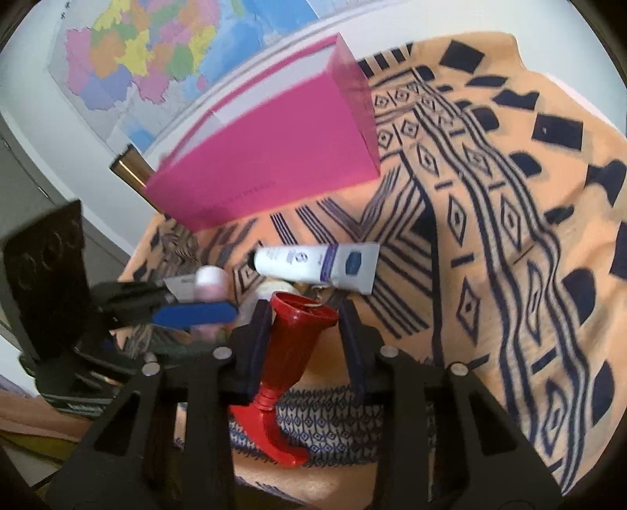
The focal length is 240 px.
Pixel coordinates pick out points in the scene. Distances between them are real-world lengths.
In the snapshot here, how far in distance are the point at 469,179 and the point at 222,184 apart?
0.232 metres

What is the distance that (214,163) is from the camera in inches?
8.47

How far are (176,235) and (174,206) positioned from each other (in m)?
0.104

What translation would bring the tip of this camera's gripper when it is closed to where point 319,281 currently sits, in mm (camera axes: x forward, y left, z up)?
(28, -9, 13)

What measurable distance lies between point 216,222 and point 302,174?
0.151 m

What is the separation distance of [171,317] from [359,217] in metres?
0.156

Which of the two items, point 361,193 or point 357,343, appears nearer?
point 357,343

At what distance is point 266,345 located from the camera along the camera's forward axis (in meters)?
0.093

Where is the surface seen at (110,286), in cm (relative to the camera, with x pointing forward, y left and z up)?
(14.9, 15.9, -3.3)

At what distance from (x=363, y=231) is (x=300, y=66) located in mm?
311

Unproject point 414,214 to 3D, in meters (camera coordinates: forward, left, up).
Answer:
(0.157, -0.078, 0.022)

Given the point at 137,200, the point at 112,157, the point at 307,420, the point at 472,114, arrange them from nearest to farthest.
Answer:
the point at 307,420 → the point at 472,114 → the point at 112,157 → the point at 137,200

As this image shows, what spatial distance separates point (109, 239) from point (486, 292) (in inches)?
65.55

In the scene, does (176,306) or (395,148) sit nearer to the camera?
(176,306)

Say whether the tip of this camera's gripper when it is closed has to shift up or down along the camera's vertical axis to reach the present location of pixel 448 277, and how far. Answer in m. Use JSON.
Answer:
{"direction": "up", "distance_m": 0.018}

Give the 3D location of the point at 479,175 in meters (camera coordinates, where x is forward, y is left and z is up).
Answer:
(0.141, -0.133, 0.053)

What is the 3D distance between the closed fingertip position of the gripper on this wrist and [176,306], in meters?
0.084

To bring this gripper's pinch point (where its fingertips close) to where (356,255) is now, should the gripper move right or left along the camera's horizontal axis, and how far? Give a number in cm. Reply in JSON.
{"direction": "right", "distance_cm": 3.3}

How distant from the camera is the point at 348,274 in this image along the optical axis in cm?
14.9

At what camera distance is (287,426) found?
111mm

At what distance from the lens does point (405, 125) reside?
0.736 ft

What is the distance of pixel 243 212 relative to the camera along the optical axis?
27.8 cm

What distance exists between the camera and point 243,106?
15.26 inches

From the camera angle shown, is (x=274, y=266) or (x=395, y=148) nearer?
(x=274, y=266)

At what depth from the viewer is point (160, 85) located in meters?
0.393

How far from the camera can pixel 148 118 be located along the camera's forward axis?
477 mm

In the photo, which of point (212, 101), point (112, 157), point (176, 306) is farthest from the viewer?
point (112, 157)
